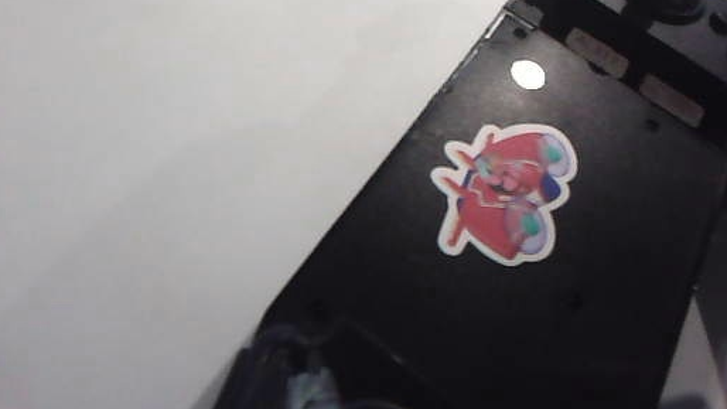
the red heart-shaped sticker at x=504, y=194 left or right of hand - Right.
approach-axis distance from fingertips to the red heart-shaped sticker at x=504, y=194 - 64mm.
